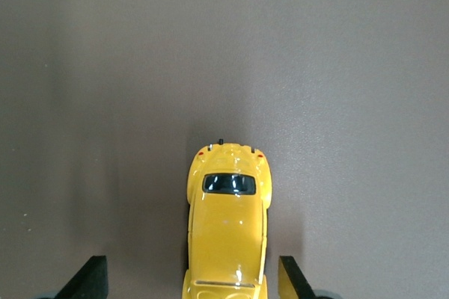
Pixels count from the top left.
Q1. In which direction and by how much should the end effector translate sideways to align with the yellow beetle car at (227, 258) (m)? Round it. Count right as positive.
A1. +0.02

